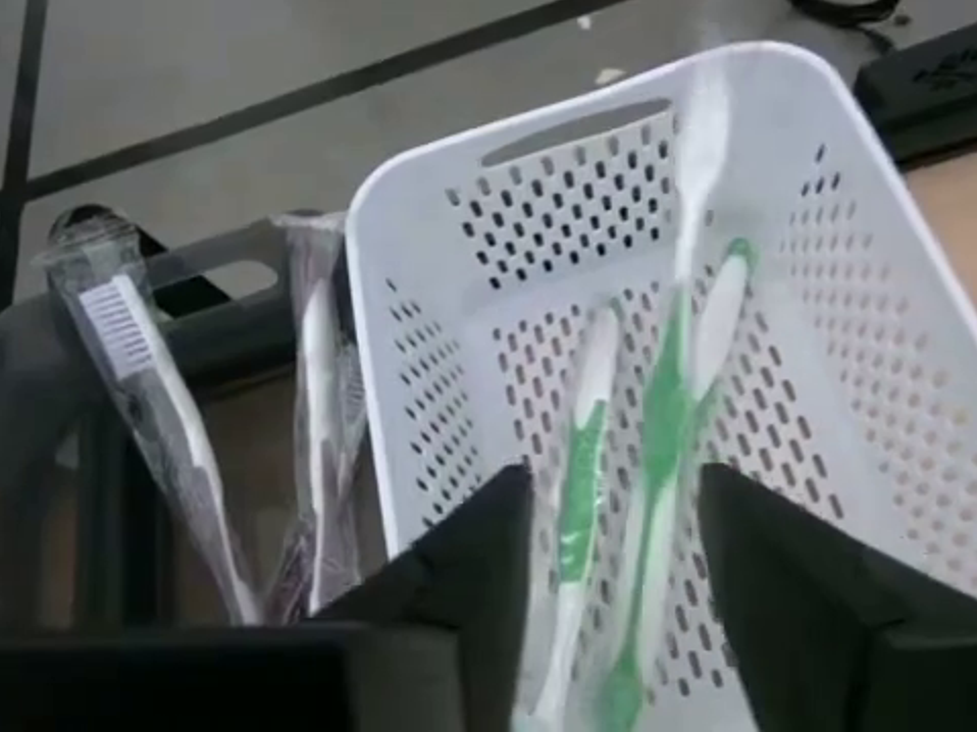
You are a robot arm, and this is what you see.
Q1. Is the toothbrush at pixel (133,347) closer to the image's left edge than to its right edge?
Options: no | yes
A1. yes

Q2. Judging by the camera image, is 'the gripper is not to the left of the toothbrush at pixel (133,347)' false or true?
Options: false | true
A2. true

